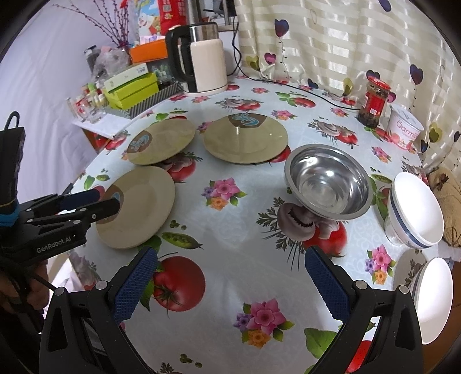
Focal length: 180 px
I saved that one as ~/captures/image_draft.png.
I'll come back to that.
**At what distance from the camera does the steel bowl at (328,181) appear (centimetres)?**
23.9 centimetres

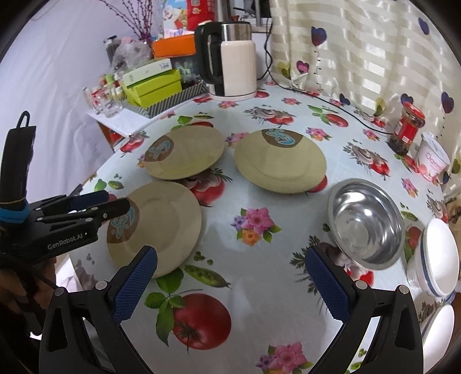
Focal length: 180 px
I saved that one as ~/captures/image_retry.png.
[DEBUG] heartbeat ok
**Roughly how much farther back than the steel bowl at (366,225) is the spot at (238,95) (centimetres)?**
22.8 centimetres

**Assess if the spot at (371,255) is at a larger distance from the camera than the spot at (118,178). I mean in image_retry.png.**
no

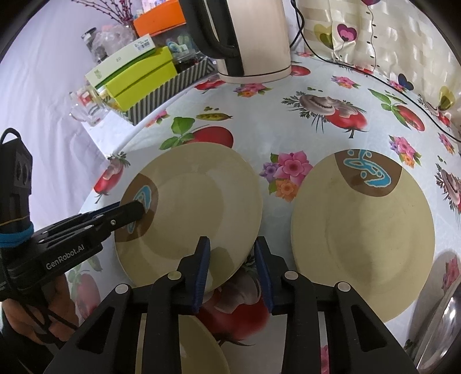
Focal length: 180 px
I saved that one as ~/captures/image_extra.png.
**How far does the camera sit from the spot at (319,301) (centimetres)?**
6.3 centimetres

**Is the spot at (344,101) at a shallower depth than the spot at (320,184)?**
no

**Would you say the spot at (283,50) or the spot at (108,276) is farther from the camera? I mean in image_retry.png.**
the spot at (283,50)

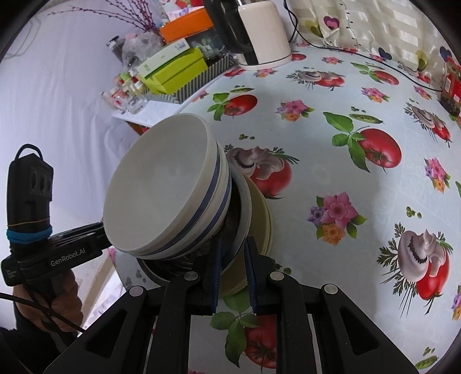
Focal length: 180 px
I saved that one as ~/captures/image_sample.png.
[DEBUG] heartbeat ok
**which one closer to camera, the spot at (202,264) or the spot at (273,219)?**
the spot at (202,264)

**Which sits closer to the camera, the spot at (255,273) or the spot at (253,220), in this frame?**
the spot at (255,273)

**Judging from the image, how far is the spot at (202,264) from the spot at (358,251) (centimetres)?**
14.2 centimetres

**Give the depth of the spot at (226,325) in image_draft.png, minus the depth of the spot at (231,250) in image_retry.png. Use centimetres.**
-5.4 centimetres

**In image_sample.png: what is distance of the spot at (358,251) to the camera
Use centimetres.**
12.8 centimetres

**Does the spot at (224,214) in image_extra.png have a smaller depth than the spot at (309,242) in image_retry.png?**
yes

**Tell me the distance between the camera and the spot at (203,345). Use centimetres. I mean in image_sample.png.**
13.8 centimetres

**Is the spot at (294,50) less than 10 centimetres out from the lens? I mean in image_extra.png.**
no

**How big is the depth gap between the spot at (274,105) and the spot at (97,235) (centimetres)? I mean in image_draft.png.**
17.4 centimetres

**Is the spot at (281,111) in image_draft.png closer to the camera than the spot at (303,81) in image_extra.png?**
no

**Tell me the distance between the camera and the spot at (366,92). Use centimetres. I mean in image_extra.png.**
19.8 centimetres

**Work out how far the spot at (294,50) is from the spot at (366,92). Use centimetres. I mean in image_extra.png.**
24.6 centimetres

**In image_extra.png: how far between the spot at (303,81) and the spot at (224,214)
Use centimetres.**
26.0 centimetres

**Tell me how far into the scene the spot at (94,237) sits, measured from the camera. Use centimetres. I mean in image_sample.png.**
10.4 centimetres

